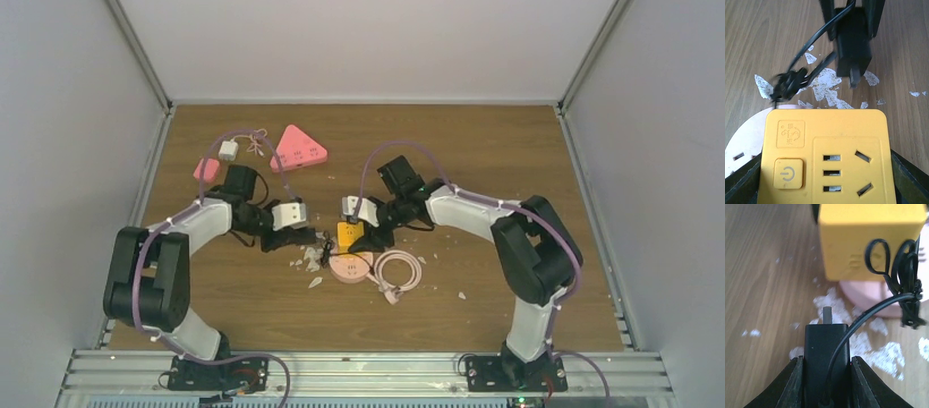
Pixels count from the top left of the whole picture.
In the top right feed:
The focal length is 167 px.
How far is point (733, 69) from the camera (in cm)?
19.7
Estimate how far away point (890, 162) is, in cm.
7.8
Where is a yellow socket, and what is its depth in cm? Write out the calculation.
Location: (827, 157)
Opposite edges: (762, 156), (890, 156)
Size in the image = 890 − 762 = 128 px
True size ≈ 5.8 cm
Distance from the camera = focal length × true size ÷ size in the image = 167 × 5.8 ÷ 128 = 7.6 cm
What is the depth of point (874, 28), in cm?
12.8
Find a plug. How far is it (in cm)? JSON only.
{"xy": [853, 42], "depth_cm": 12.5}
